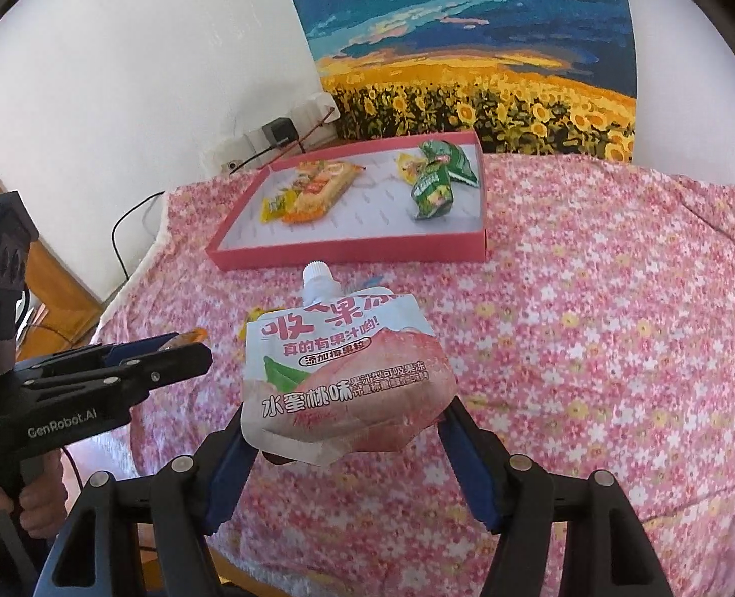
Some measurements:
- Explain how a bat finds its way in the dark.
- Most bats make high-pitched calls and listen for the echoes.
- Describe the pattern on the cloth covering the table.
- Small pink and white flowers
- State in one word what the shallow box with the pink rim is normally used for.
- Storage
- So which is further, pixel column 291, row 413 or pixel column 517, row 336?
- Pixel column 517, row 336.
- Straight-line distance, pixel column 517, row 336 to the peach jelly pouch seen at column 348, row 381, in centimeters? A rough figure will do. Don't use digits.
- Fourteen centimetres.
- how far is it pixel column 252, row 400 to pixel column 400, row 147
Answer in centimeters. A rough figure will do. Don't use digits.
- Thirty-three centimetres.
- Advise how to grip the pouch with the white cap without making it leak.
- Hold it gently, without squeezing hard.
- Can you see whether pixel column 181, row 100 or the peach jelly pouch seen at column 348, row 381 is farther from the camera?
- Pixel column 181, row 100.
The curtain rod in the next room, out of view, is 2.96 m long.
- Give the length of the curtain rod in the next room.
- 2.96 m
